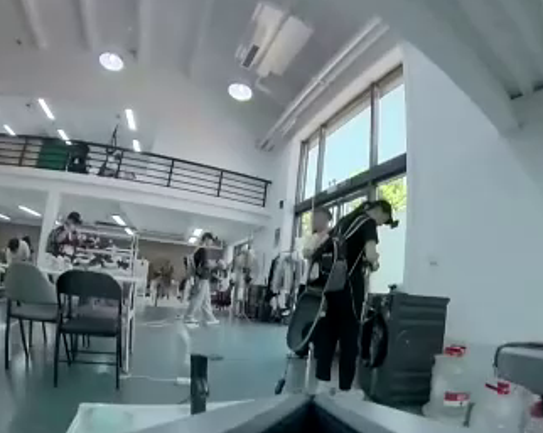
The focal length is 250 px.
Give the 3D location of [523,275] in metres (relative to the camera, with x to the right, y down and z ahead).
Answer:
(1.942, 0.353, 1.374)

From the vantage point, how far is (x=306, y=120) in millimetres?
5854

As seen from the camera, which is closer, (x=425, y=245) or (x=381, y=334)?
(x=381, y=334)

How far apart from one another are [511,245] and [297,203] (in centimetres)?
465.6

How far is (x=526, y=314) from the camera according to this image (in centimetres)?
125.3

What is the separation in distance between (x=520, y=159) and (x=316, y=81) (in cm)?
410.2

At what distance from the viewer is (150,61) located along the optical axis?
5503mm

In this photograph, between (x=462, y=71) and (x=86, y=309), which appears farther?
(x=86, y=309)

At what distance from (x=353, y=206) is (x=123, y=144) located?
5.181m

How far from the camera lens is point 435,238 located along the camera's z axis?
7.410 ft

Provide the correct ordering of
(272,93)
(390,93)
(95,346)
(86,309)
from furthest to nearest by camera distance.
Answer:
(272,93)
(390,93)
(95,346)
(86,309)

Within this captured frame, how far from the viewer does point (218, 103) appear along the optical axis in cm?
651.4

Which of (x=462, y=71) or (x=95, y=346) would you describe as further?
(x=95, y=346)

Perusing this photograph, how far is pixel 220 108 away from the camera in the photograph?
6527mm

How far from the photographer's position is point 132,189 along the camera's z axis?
218.04 inches

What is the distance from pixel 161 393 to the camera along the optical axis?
1427mm

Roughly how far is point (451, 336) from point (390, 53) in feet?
13.795

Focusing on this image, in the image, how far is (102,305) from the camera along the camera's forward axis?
6.446 feet

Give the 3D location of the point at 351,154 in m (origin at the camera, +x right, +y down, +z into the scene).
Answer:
(1.455, -1.200, 4.649)

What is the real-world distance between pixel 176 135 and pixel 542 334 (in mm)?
7109

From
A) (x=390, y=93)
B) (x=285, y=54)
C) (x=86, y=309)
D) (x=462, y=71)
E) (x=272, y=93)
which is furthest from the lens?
(x=272, y=93)

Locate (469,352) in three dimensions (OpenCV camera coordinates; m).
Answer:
(1.462, 0.953, 1.344)

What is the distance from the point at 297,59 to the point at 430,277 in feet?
15.778
